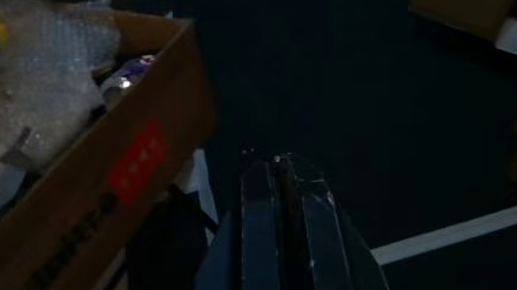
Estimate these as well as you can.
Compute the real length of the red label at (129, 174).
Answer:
9.2 cm
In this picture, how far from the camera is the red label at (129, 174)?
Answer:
54.6 cm
